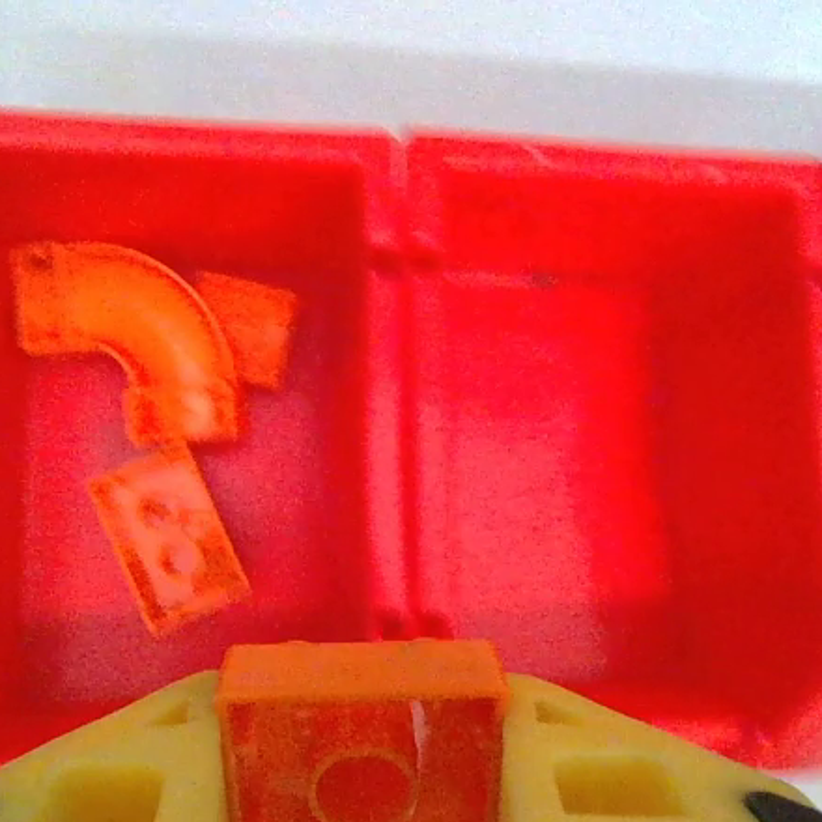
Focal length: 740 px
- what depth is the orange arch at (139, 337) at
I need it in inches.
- 8.7in.
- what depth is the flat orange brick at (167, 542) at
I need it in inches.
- 8.6in.
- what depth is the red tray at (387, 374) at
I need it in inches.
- 7.0in.
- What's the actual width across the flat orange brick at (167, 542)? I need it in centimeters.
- Best guess: 3.1cm.
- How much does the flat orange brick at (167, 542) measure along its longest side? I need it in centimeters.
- I'd guess 5.0cm.
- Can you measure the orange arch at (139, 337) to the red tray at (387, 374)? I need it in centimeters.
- Estimated: 8.7cm.
